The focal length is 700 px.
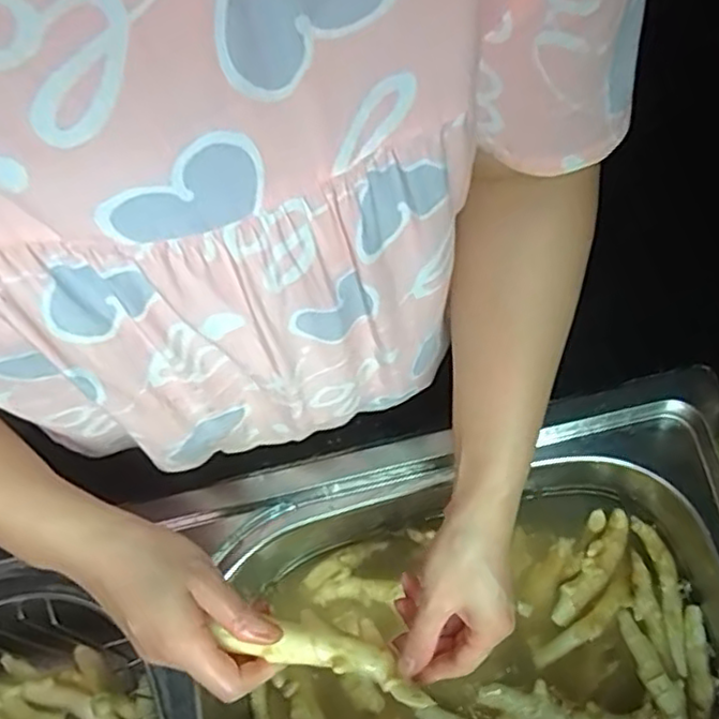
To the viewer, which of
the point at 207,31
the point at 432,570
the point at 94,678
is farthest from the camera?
the point at 94,678

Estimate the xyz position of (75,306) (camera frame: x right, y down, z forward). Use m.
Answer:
(-0.106, -0.014, 0.323)

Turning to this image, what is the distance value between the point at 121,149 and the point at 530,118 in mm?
154

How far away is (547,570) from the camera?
55.8cm

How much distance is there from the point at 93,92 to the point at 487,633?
31.5 centimetres

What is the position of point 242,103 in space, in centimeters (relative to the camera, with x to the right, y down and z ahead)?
(-3.2, -7.7, 26.3)

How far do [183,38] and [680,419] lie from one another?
1.330ft

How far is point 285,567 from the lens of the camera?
586 mm

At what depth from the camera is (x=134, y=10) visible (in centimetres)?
23.6

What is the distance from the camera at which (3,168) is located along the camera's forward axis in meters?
0.268

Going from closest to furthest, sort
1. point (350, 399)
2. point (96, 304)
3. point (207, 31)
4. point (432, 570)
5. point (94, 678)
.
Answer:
1. point (207, 31)
2. point (96, 304)
3. point (432, 570)
4. point (350, 399)
5. point (94, 678)

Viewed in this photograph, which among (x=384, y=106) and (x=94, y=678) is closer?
(x=384, y=106)

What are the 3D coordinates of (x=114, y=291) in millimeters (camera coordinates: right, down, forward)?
(-92, -21, 324)

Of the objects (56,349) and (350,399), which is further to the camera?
(350,399)

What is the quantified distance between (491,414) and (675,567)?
270mm

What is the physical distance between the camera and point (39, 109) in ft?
0.836

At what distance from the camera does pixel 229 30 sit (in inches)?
9.62

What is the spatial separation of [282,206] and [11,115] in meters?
0.083

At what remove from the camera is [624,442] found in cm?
50.5

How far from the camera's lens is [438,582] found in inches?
15.42

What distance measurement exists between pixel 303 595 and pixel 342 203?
1.358 feet

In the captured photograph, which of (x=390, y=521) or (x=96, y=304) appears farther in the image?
(x=390, y=521)

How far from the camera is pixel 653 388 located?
495mm
